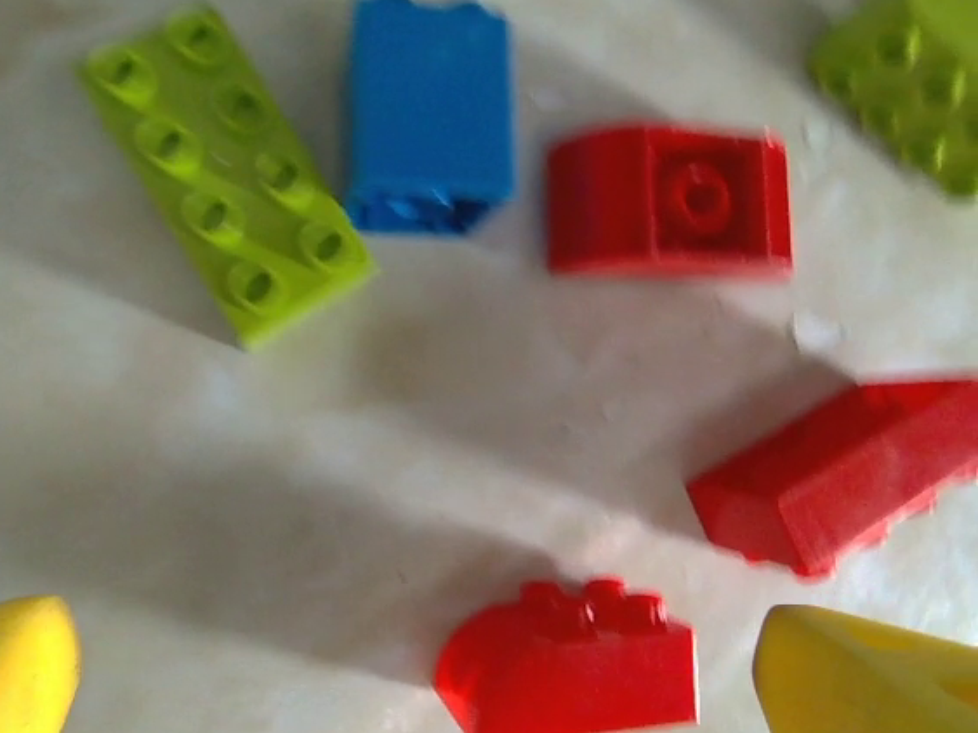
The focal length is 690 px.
If y counts upward from the bottom of the image, does min(y of the blue brick near <431, 105>, y of the red lego near <555, 664>) equal the y of the blue brick near <431, 105>?
Answer:
No
From which side of the photo should a sideways-moving cover start so that the red lego near <555, 664> stays visible longer than the lime green brick near <185, 103>, right or left?
Answer:
Left
Pushing the blue brick near <431, 105> in a straight line until it touches the lime green brick near <185, 103>: which way does the blue brick near <431, 105> travel in the camera's view, left or right?
Answer:
Left
